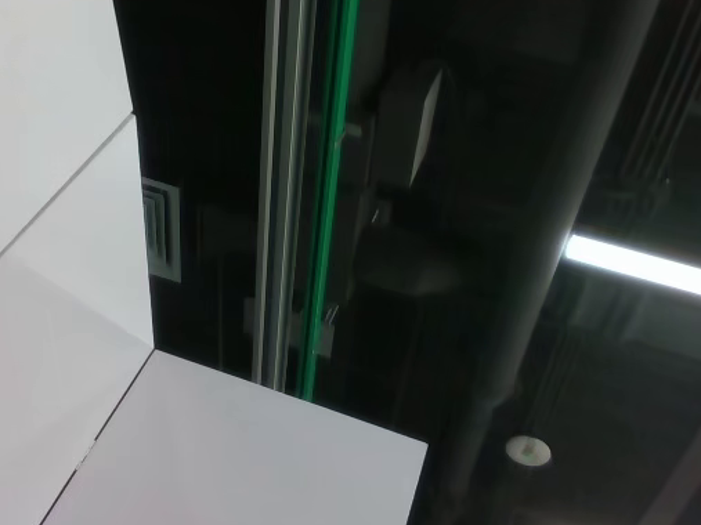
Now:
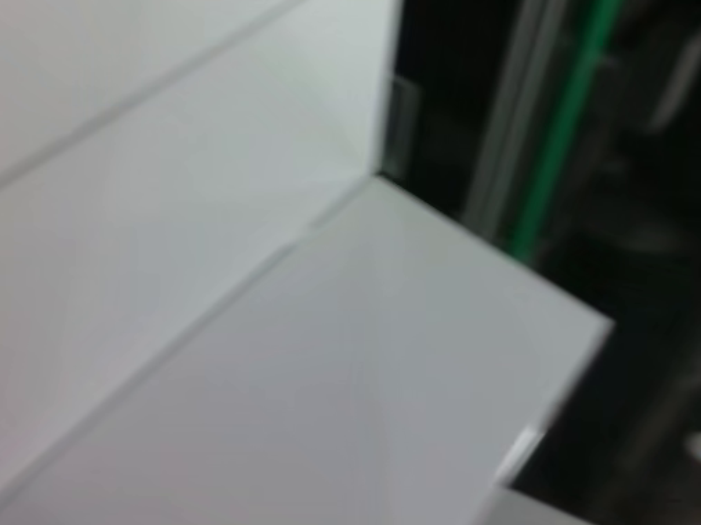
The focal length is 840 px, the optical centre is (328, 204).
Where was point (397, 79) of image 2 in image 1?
[154, 183]
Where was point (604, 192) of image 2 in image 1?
[379, 247]
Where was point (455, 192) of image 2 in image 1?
[244, 276]
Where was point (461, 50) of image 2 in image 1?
[209, 145]
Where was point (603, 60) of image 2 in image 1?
[346, 129]
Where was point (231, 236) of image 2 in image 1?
[3, 504]
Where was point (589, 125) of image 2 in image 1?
[349, 190]
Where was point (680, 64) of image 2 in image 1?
[415, 119]
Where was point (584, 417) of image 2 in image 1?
hidden
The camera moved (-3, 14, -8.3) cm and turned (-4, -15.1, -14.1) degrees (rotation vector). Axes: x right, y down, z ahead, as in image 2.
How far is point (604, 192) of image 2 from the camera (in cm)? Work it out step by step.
In image 1: (379, 247)
Lens distortion: small
Corrected for the turn = (379, 247) rotated by (4, 15.1, 14.1) degrees = (602, 229)
Disparity in y = 229 - 192 = 37 px
Pixels from centre = 229 - 204 = 25 px
Depth = (focal length * move down - pixels from centre * move ahead) / disparity = (840 * 14 - 25 * (-8.3)) / 37 = (11760 - (-207.5)) / 37 = 11967.5 / 37 = 323.4 cm
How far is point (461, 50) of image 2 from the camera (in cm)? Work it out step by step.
In image 1: (209, 145)
Lens distortion: small
Corrected for the turn = (209, 145) rotated by (4, 15.1, 14.1) degrees = (455, 86)
Disparity in y = 86 - 50 = 36 px
Pixels from centre = 86 - 204 = -118 px
Depth = (focal length * move down - pixels from centre * move ahead) / disparity = (840 * 14 - (-118) * (-8.3)) / 36 = (11760 - 979.4) / 36 = 10780.6 / 36 = 299.5 cm
